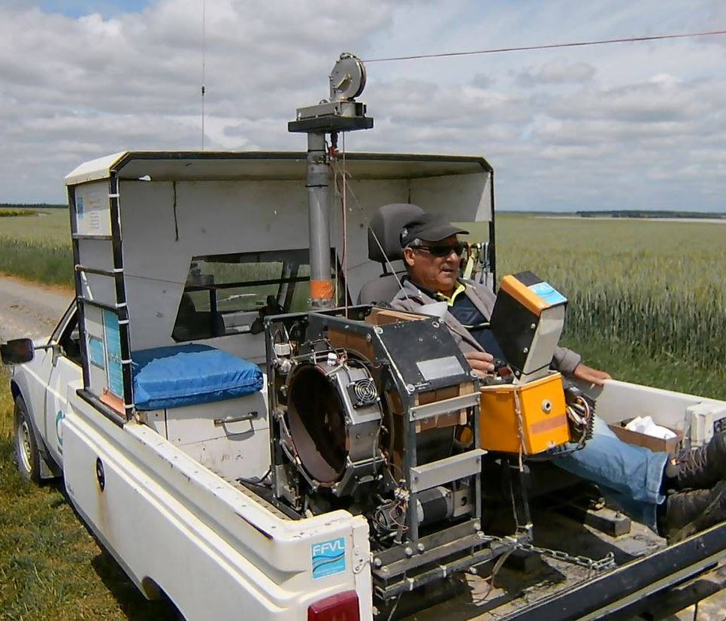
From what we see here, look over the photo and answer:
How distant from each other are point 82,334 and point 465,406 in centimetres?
226

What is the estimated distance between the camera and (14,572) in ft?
13.4

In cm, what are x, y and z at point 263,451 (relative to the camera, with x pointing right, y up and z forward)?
(-54, -76, 405)

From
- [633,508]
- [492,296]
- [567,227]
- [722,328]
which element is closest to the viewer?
[633,508]

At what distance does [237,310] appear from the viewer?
522cm

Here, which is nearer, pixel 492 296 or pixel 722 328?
pixel 492 296

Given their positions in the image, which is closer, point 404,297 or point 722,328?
point 404,297

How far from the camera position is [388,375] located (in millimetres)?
2496

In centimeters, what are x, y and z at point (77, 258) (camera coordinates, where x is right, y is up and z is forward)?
(-146, 27, 383)

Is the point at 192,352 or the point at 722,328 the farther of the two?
the point at 722,328

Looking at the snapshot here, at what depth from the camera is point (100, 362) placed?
3645mm

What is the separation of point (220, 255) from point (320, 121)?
77.8 inches

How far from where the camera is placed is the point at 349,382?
254cm

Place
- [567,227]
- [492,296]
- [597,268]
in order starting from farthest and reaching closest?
[567,227]
[597,268]
[492,296]

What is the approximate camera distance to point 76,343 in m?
4.70

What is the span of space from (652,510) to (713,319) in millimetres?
6034

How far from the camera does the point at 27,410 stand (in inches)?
202

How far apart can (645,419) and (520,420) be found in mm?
1319

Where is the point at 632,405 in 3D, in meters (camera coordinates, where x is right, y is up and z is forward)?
(1.36, -0.48, 3.78)

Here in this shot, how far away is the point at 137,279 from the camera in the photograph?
477cm

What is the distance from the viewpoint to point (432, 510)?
8.46 feet

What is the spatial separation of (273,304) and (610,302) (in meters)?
5.58

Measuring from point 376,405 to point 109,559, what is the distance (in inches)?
99.9
